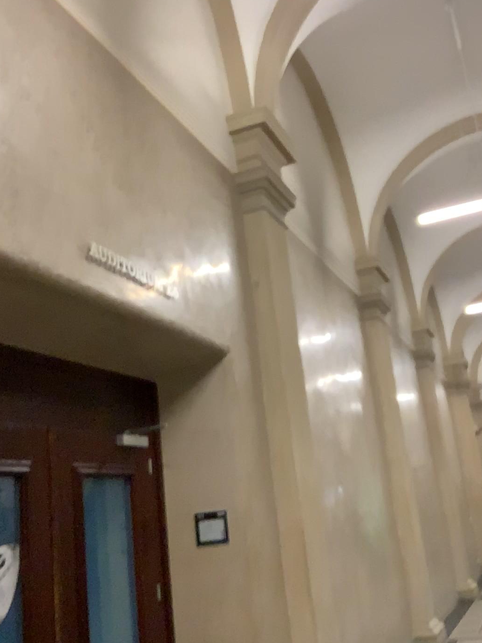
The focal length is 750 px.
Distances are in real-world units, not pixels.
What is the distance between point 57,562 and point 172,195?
7.55ft

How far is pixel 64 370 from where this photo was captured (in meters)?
4.15

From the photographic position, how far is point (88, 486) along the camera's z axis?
4101mm

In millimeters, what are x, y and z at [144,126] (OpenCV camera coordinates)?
(-585, -1185, 4553)

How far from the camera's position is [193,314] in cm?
469

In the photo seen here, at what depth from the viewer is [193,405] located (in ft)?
16.3

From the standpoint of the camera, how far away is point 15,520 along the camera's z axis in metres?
3.53

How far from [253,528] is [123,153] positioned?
2.45 m

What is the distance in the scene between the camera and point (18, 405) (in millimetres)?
3735

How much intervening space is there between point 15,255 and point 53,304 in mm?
460

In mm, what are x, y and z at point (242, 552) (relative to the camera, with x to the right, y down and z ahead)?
(9, 1452, 4760)

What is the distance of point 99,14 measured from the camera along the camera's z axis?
424 centimetres

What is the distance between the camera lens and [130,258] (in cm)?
400

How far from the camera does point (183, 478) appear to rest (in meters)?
4.85

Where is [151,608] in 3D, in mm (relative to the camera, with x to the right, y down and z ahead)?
(-522, 1673, 4416)
